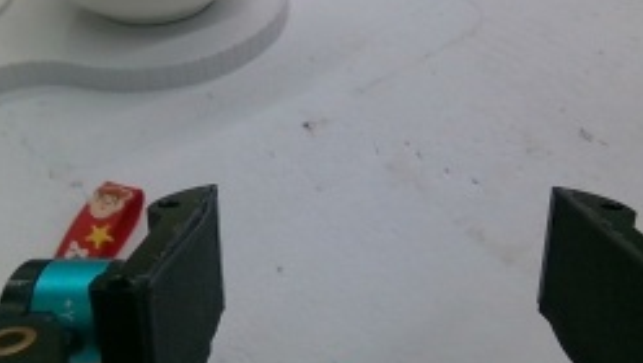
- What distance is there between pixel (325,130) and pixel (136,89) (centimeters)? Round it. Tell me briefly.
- roughly 11 cm
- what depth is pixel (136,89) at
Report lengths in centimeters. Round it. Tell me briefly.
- About 30 cm.
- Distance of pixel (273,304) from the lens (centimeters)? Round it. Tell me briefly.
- It's roughly 22 cm from the lens.
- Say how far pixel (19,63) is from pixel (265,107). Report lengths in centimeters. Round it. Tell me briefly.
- Looks like 13 cm.
